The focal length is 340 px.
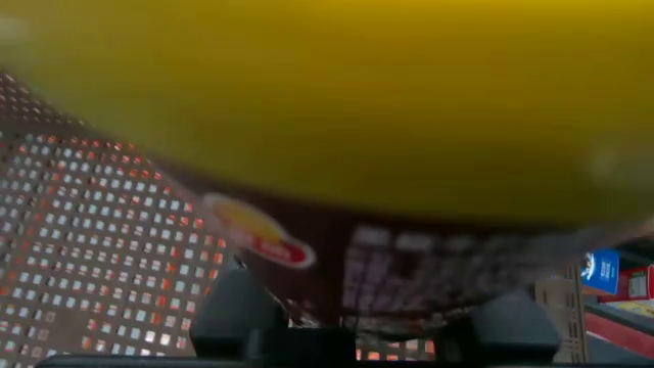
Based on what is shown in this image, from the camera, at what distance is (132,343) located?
22.0cm

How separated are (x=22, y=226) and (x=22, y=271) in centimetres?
3.6

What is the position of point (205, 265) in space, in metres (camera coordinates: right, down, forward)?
(-0.085, 0.054, 0.234)

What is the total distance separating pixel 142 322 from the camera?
224 mm

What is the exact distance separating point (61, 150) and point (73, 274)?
10.4 centimetres

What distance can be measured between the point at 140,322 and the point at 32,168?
163 millimetres

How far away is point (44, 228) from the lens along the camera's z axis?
0.26 metres

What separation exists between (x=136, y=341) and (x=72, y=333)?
0.157 feet

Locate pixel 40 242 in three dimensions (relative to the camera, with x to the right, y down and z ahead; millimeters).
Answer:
(-217, 41, 251)

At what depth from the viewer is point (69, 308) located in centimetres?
23.2

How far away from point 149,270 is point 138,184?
0.07 meters

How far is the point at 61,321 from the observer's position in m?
0.23

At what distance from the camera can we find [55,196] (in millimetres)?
260

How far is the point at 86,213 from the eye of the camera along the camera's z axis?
25.3 centimetres

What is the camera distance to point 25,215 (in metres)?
0.26

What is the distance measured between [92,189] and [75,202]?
0.02 metres

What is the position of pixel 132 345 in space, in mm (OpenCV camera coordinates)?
(-129, 104, 220)

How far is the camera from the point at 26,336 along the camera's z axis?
0.23 m
